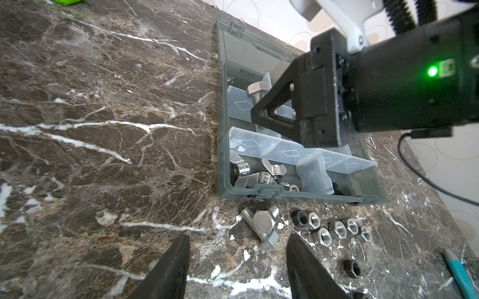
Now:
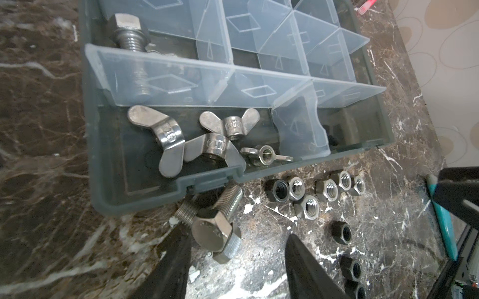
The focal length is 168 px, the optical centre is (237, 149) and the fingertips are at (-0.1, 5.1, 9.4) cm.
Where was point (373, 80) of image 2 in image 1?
[369, 157]
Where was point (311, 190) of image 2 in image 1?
[325, 227]
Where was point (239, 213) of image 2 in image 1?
[274, 226]
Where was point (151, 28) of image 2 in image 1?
[235, 116]
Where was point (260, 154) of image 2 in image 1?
[290, 188]
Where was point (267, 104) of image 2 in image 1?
[293, 162]
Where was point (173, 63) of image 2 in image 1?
[255, 135]
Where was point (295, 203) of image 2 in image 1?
[313, 232]
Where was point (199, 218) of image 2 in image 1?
[259, 210]
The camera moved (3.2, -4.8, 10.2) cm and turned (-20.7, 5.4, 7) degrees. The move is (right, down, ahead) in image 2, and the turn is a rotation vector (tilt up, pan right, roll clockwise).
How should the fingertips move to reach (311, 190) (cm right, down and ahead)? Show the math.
Match in image 1: (325, 227)
Lens distortion: small, but non-square pixels can throw off triangulation
Depth by eye ~ 19.7 cm
Right of the camera ~ 8.7 cm
Down from the camera ~ 4.6 cm
Offset = (right, down, depth) - fingertips = (8.7, 4.6, 19.7) - (-0.1, 5.1, 9.4) = (8.8, -0.5, 10.3) cm
If I closed now, would that point be between the fingertips? no
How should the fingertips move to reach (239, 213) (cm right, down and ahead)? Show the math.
Match in image 1: (274, 226)
Lens distortion: small
Without the rotation = (274, 226) rotated by (20.7, -5.4, -7) degrees = (260, 156)
Shift in y = 156 - 213 = -57 px
Pixels from centre = 156 - 149 = 7 px
Depth = (focal length * move down - pixels from centre * move ahead) / shift = (168 * (-4.8) - 7 * 10.2) / (-57) = (-806.4 - 71.4) / (-57) = -877.8 / (-57) = 15.4 cm
Right of the camera ~ 0.1 cm
Down from the camera ~ 5.5 cm
Offset = (right, down, depth) - fingertips = (0.1, 5.5, 15.4) - (-0.1, 5.1, 9.4) = (0.2, 0.4, 6.0) cm
If I closed now, would that point be between the fingertips? no
